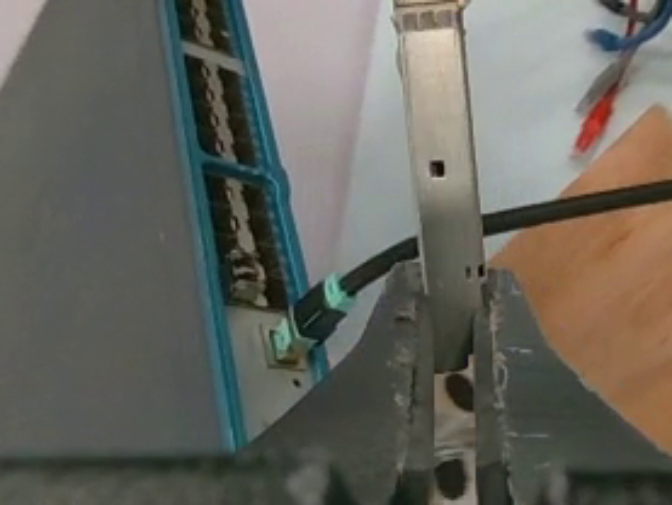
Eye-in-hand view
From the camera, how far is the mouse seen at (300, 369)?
Not in view
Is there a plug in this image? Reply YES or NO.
YES
